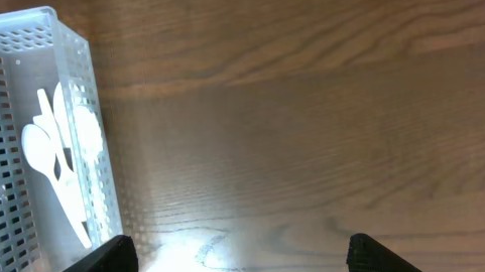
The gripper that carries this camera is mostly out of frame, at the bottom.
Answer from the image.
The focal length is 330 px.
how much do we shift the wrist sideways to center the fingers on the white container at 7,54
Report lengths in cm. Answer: About 27.7 cm left.
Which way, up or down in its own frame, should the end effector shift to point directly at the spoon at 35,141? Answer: It's down.
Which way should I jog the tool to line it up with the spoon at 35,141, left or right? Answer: Hmm, left.
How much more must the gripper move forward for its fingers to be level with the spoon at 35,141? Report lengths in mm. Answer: About 285 mm, forward only.
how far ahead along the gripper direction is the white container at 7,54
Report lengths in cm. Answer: Something like 32.4 cm.
